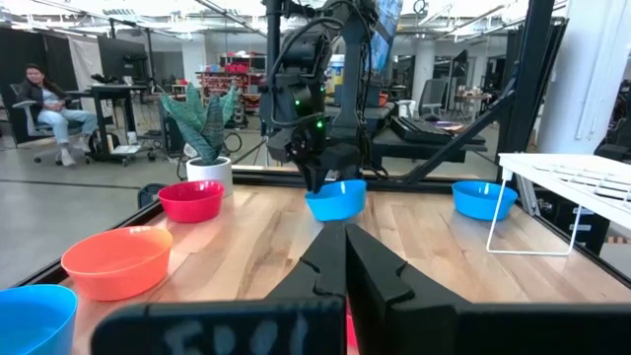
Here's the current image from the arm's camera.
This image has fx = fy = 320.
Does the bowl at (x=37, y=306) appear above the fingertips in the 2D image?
no
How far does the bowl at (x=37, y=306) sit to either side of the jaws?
left: 0.262 m
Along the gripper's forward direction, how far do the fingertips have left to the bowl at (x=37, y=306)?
0.130 m
